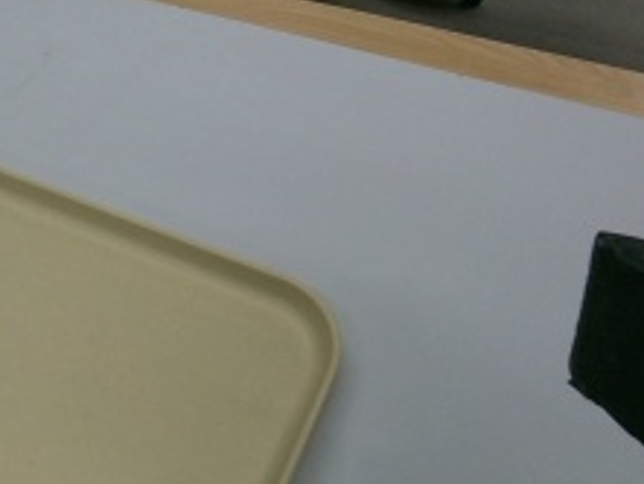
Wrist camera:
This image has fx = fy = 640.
Input: I'm checking: the spot at (374, 357) further than 40 cm from the camera? (yes/no)
Output: No
Input: How far do you reckon the spot at (33, 138) is from the spot at (316, 121), in cm?
Output: 15.9 cm
Input: Given 71 cm, is the spot at (33, 138) nearer the camera than that? (yes/no)
Output: Yes
Input: What's the straight distance from the spot at (374, 357) over to the spot at (432, 249), in cm?
Output: 6.9 cm
Input: Is it the case that the spot at (316, 121) lies farther from the camera than the spot at (220, 380)? (yes/no)
Output: Yes
Input: Find which of the spot at (231, 284) and the spot at (534, 252) lies farther from the camera.
Output: The spot at (534, 252)
